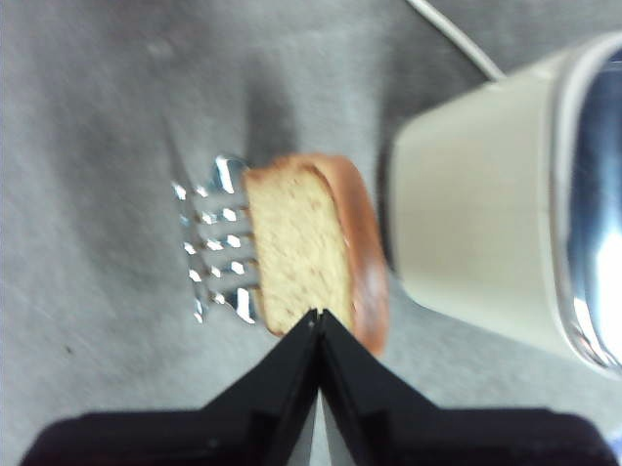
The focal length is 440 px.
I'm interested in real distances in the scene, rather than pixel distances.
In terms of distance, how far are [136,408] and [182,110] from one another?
0.207 meters

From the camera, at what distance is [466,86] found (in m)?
0.369

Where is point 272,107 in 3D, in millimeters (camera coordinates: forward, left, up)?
(328, 28, 92)

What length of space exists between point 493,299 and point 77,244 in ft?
0.844

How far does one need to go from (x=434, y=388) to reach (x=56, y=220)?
1.008 ft

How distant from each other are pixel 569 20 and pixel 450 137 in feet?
0.820

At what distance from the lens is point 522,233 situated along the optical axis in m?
0.191

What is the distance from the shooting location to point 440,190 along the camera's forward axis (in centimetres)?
25.4

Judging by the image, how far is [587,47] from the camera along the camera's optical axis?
175 millimetres

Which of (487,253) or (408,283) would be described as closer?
(487,253)

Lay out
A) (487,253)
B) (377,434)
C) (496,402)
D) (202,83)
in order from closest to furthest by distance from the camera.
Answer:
1. (377,434)
2. (487,253)
3. (202,83)
4. (496,402)

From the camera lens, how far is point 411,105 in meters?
0.357

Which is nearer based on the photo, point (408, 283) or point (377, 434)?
point (377, 434)

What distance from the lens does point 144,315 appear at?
12.07 inches

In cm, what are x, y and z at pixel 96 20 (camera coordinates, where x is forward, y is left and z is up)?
(29.8, 14.2, 14.1)

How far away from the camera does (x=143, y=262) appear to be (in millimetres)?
306

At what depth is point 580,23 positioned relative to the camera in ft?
1.301

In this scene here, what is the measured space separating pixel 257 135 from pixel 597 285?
233 mm

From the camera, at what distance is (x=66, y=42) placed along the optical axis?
11.57 inches

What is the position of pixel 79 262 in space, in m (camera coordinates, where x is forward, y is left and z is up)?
(0.296, 0.152, -0.019)

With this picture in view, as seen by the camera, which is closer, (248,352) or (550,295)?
(550,295)

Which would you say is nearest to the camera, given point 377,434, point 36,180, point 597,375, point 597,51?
point 377,434

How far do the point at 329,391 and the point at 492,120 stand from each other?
0.164 m
